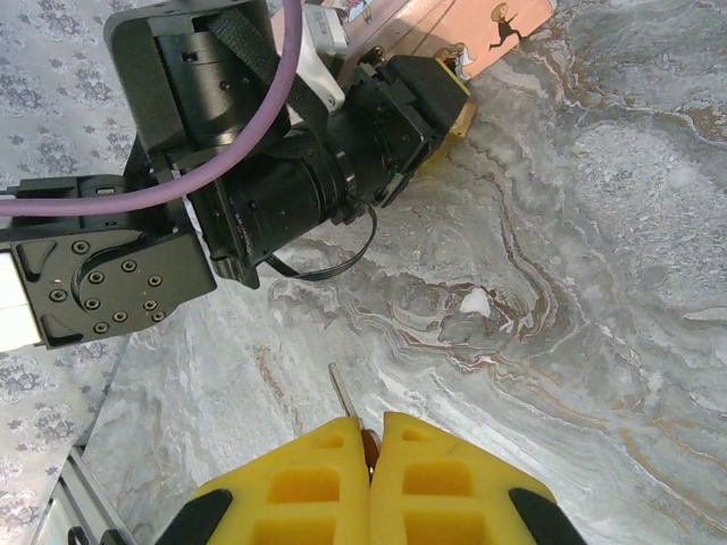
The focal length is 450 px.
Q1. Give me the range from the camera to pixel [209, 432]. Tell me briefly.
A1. I'd estimate 41.8 cm.

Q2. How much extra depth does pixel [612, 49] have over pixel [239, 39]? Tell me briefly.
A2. Something like 12.3 cm.

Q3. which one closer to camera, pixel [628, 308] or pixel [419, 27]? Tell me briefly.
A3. Pixel [628, 308] is closer to the camera.

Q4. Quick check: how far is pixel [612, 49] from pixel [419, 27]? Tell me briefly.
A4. 12.5 cm

